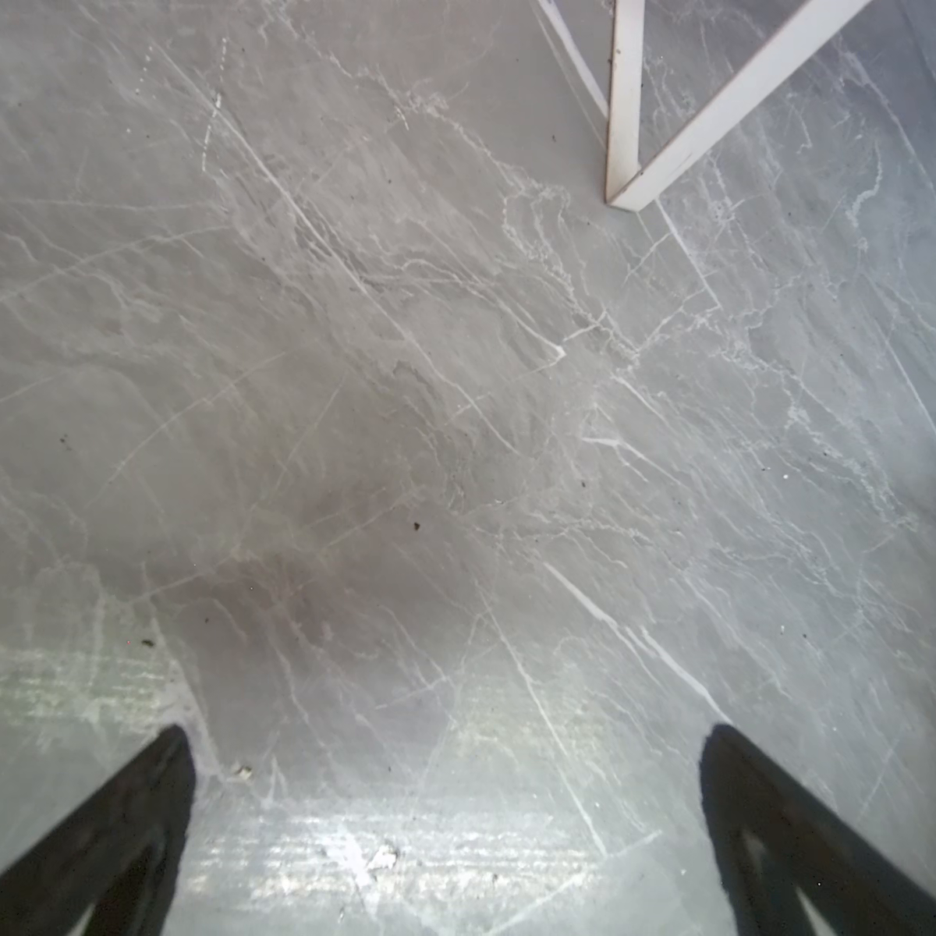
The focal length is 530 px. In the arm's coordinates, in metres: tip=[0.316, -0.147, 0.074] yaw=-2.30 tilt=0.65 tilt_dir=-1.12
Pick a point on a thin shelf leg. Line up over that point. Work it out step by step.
Thin shelf leg: at (623, 98)
Spot straight below the gripper: (384, 674)
Gap right in the picture: about 0.086 m
Gap up in the picture: about 0.186 m
Picture right, in the arm's axes = (cos(yaw), sin(yaw)) = (cos(-2.30), sin(-2.30)) = (-0.666, -0.746)
Picture up, in the arm's axes = (-sin(yaw), cos(yaw)) = (0.746, -0.666)
Move = gap right * picture right + gap up * picture up = 0.086 * (-0.666, -0.746) + 0.186 * (0.746, -0.666) = (0.081, -0.188) m
Target = tip + move = (0.316, -0.147) + (0.081, -0.188) = (0.397, -0.335) m
Distance to move = sqrt(0.081^2 + (-0.188)^2) = 0.205 m
Lined up before moving (within 0.02 m)? 0.205 >= 0.02, so no
